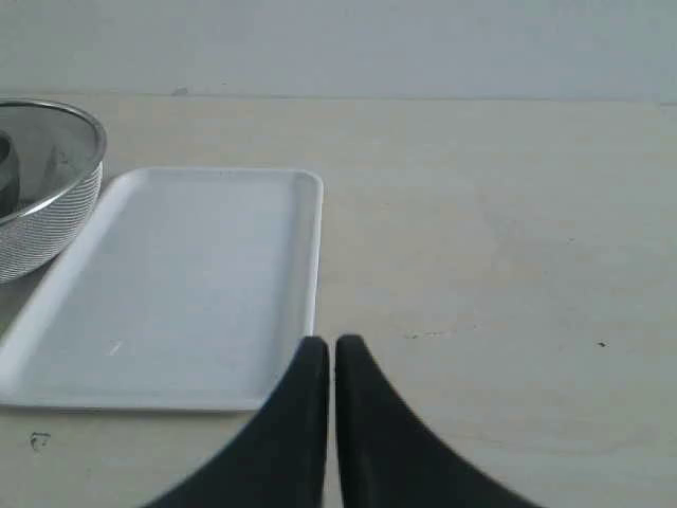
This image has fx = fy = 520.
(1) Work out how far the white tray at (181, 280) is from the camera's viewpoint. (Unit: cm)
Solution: 38.2 centimeters or so.
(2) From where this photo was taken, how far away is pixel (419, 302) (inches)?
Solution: The depth is 14.3 inches.
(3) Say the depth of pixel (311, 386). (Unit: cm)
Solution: Pixel (311, 386) sits about 9.1 centimeters away.
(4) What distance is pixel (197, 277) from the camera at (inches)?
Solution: Roughly 15.2 inches.
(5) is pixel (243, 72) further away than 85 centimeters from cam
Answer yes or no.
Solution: no
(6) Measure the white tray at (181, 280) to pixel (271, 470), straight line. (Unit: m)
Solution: 0.332 meters or so.
